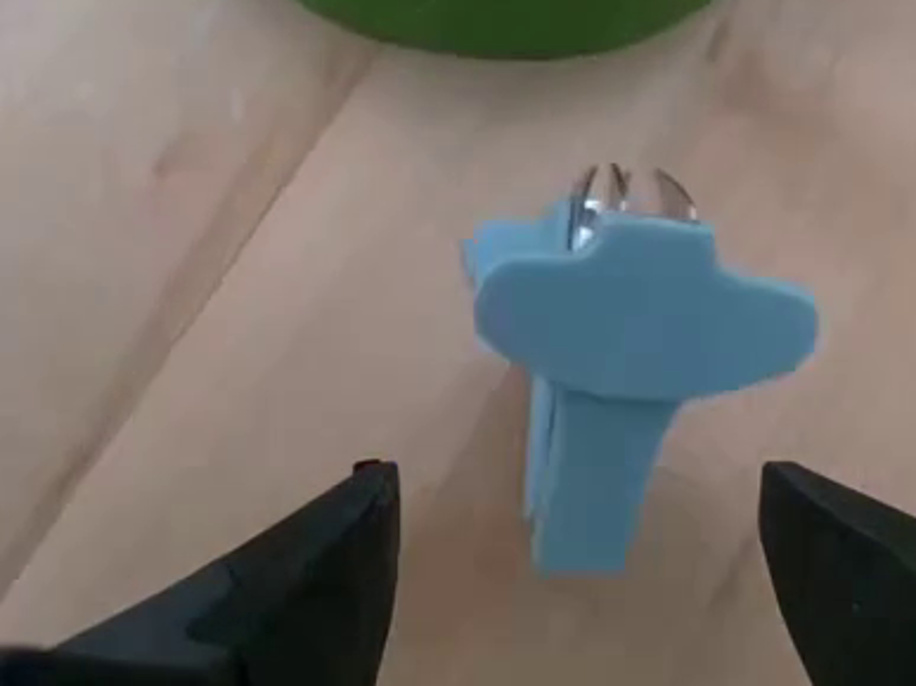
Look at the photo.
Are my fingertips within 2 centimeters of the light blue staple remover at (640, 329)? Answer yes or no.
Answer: No.
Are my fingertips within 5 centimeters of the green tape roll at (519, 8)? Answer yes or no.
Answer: No.
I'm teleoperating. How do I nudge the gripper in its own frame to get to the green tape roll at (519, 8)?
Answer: Left 1.0 centimeters, then up 6.8 centimeters, then forward 3.3 centimeters.
